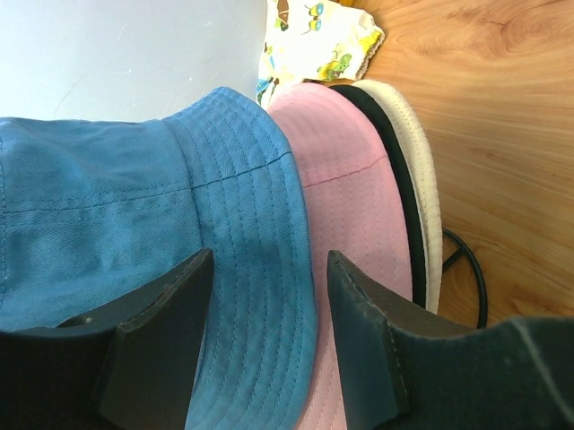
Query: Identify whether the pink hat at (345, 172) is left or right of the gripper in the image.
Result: Should be right.
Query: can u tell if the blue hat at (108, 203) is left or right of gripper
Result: Left for the blue hat at (108, 203).
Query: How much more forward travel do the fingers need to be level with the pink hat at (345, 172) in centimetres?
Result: 4.9 centimetres forward.
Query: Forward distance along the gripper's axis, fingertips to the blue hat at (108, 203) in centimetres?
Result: Still 2.0 centimetres.
